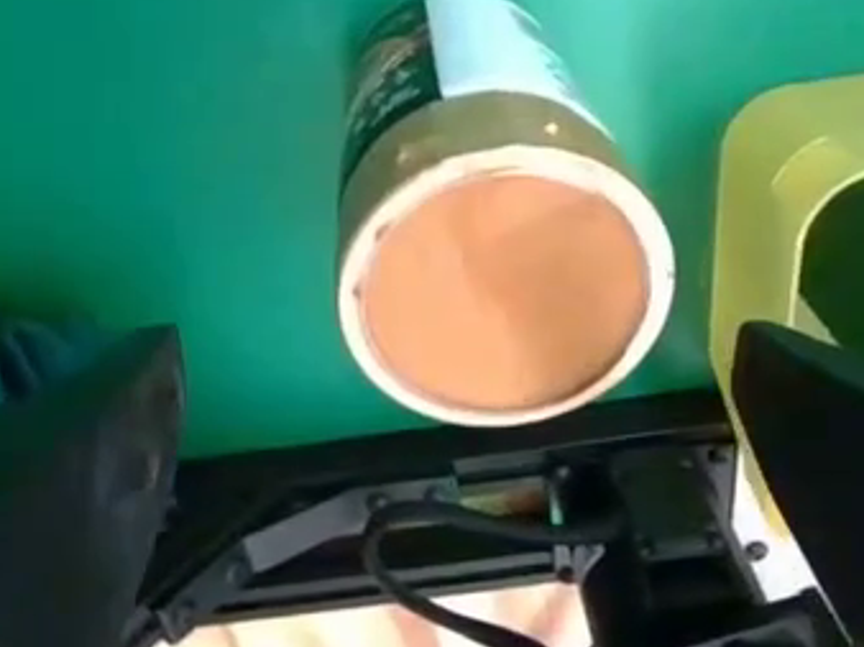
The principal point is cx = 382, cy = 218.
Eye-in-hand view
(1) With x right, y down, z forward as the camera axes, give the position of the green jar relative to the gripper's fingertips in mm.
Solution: (7, -19, 32)
